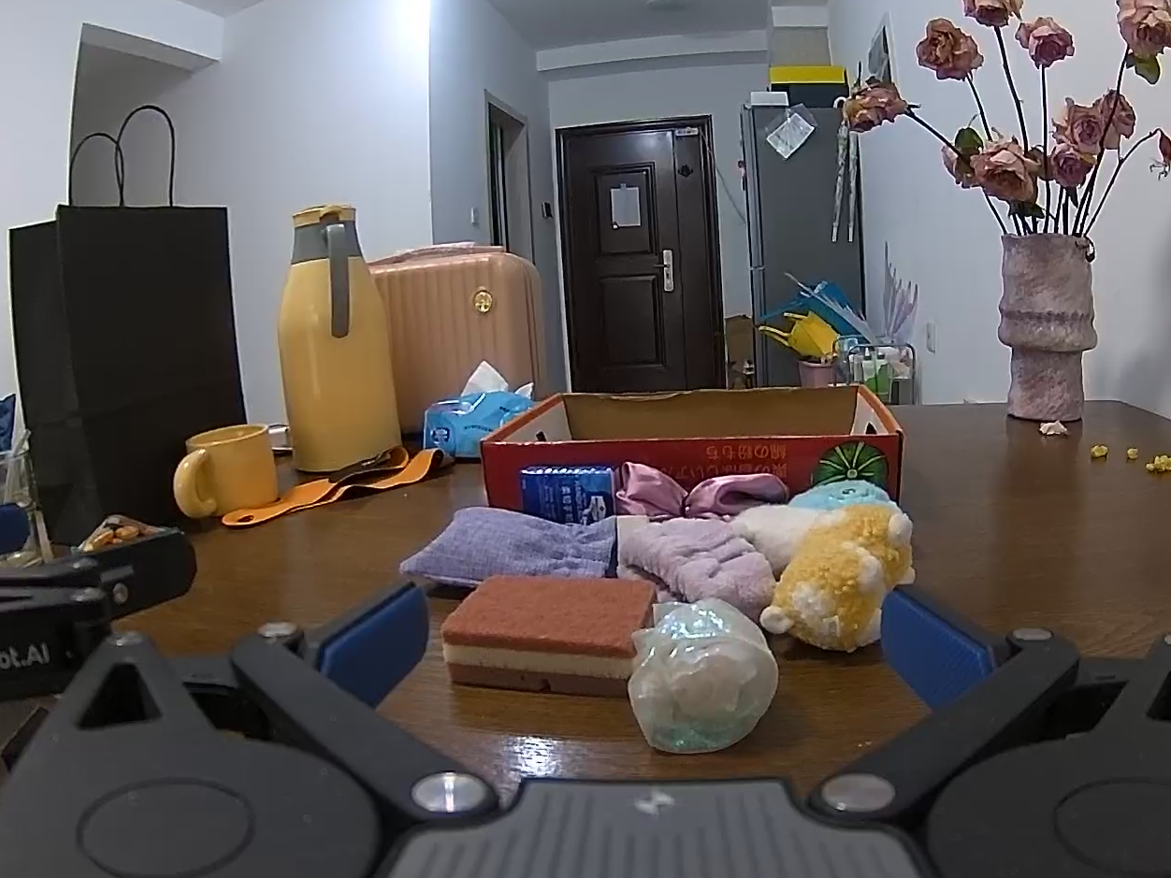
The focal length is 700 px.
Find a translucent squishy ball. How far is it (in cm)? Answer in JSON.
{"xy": [703, 677], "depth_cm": 26.0}
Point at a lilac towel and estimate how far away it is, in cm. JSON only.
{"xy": [699, 560], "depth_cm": 37.2}
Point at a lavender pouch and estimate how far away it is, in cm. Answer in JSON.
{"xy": [507, 546], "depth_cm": 43.0}
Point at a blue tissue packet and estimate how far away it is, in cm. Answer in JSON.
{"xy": [568, 490], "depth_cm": 51.4}
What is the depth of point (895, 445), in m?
0.51
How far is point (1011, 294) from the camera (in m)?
0.81
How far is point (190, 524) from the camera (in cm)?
57.9
